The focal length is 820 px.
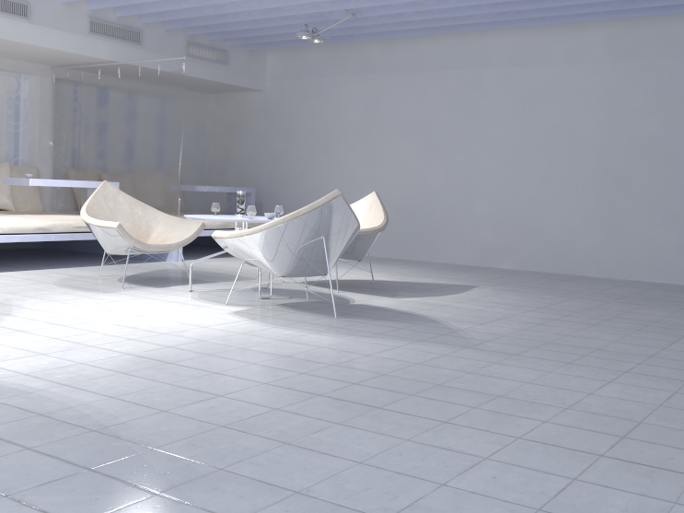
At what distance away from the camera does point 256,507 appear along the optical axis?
1.92 metres

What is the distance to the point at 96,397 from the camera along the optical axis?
280 centimetres

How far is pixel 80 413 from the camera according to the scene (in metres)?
2.60

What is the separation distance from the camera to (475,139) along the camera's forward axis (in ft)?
29.2

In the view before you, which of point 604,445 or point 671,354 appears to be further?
point 671,354

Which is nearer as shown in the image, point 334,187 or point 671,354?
point 671,354

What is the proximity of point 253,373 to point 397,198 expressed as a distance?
250 inches

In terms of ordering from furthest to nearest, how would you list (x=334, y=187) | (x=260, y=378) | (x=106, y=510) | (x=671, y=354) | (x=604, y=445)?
(x=334, y=187) > (x=671, y=354) > (x=260, y=378) > (x=604, y=445) > (x=106, y=510)

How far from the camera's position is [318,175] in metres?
10.0

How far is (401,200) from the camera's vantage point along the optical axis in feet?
30.9

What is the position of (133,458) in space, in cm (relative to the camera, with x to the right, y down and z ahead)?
(-57, 54, 221)

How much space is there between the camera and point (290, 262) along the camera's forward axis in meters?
4.90

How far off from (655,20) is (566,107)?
1134 millimetres

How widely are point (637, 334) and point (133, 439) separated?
3289mm

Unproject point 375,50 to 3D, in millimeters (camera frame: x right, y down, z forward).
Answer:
(389, -2420, 9517)

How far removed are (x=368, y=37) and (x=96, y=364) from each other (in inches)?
258

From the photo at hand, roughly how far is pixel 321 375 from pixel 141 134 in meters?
5.39

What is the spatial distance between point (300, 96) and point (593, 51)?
11.8 feet

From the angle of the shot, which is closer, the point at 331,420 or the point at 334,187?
the point at 331,420

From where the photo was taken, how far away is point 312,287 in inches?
247

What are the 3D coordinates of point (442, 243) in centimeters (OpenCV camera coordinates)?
(112, -15, 917)

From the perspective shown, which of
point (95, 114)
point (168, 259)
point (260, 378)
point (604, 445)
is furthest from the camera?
point (95, 114)

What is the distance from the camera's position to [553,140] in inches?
332
